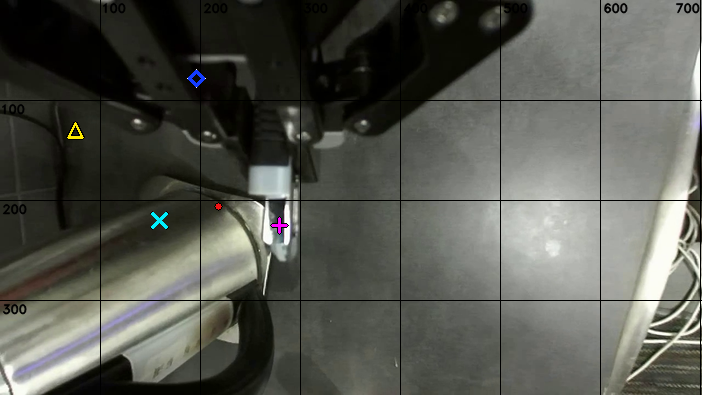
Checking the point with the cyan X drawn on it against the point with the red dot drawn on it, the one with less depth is the point with the cyan X drawn on it.
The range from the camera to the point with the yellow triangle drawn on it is 45 cm.
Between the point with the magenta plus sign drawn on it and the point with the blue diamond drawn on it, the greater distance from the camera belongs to the point with the magenta plus sign drawn on it.
